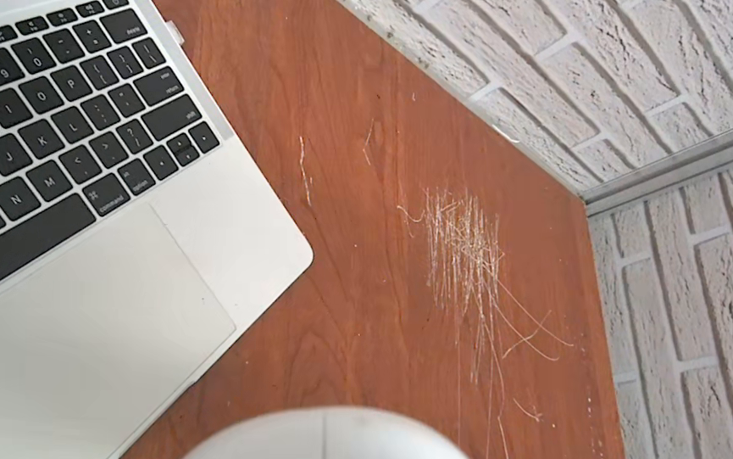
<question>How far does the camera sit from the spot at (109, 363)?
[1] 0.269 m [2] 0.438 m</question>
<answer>[1]</answer>
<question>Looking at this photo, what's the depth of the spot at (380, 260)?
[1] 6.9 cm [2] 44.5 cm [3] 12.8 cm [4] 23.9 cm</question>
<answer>[2]</answer>
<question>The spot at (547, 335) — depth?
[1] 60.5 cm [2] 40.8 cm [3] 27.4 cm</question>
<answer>[1]</answer>
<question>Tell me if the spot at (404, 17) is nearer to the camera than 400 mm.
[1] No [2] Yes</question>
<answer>[1]</answer>
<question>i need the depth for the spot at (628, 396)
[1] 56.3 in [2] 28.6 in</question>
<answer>[2]</answer>
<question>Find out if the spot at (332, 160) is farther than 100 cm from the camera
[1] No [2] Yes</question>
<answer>[1]</answer>
